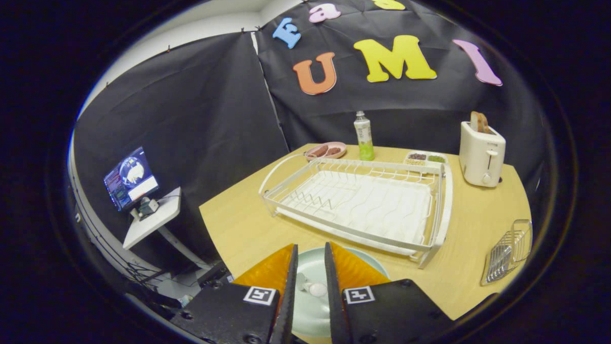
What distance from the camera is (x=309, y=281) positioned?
0.20 m

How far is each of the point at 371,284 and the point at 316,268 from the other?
0.20m

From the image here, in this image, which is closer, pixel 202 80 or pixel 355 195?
pixel 355 195

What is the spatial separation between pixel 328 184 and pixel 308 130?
25.88 inches

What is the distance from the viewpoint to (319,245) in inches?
11.17

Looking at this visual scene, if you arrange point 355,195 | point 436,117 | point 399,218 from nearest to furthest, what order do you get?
point 399,218
point 355,195
point 436,117

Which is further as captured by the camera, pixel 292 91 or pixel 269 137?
pixel 269 137

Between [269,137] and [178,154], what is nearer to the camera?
[178,154]

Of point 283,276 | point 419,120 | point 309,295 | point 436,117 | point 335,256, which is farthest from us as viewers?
point 419,120

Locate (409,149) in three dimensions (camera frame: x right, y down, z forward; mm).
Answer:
(477, -128, 643)

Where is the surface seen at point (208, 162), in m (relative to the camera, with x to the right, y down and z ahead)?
(-0.596, -0.075, 0.884)

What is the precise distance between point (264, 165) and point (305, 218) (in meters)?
0.85

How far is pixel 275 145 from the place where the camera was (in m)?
1.15

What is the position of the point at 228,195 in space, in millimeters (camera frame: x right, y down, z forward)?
(-316, 104, 609)

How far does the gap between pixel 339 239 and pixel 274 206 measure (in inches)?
8.47

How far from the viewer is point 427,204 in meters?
0.29

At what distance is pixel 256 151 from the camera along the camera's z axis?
1063 mm

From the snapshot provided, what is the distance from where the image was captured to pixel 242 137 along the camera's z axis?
0.99 metres

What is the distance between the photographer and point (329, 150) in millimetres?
797

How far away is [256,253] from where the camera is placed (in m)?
0.29

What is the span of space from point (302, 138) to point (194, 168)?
0.75 meters

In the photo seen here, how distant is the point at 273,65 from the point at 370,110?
79.0cm

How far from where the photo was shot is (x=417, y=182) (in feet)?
1.25
